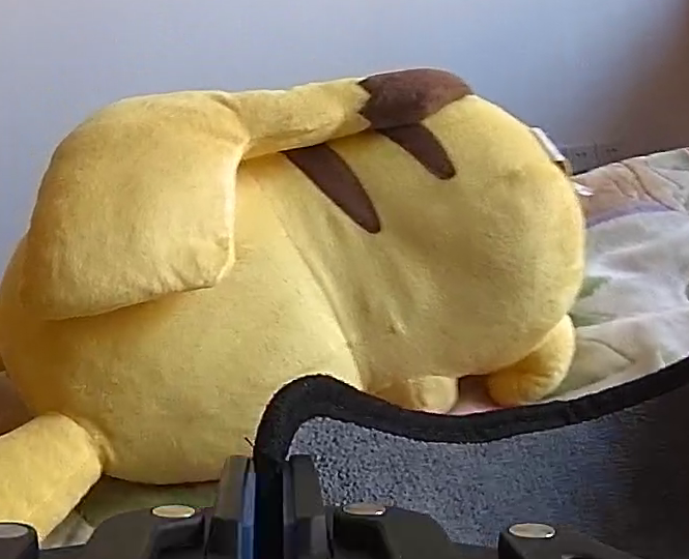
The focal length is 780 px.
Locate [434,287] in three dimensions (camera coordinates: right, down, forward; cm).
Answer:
(5.5, 0.5, 46.5)

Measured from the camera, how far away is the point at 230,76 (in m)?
1.405

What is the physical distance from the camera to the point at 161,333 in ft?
1.304

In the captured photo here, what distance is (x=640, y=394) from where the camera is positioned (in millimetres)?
219

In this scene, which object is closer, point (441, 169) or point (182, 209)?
point (182, 209)

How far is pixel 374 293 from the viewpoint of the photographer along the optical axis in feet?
1.504

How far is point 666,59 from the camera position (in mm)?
1626

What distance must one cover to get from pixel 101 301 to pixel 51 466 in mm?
91

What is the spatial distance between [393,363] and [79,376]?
0.611ft

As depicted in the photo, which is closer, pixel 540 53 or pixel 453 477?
pixel 453 477

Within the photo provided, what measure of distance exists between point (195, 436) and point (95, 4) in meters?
1.119

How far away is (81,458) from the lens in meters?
0.385

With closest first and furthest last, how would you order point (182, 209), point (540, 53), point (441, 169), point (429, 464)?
point (429, 464), point (182, 209), point (441, 169), point (540, 53)

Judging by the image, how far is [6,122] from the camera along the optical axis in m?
1.315

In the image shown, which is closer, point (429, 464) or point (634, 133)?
point (429, 464)

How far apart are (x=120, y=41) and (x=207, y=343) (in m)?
1.084

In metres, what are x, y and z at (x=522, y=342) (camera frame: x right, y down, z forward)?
(0.117, 0.040, 0.496)

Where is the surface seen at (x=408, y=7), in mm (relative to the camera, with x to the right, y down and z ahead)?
(132, -531, 1446)

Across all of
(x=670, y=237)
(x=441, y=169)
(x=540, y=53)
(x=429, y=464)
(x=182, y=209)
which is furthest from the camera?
(x=540, y=53)

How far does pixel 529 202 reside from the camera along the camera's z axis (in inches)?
18.58

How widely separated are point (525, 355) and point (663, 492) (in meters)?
0.310

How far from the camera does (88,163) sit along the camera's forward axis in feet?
1.294
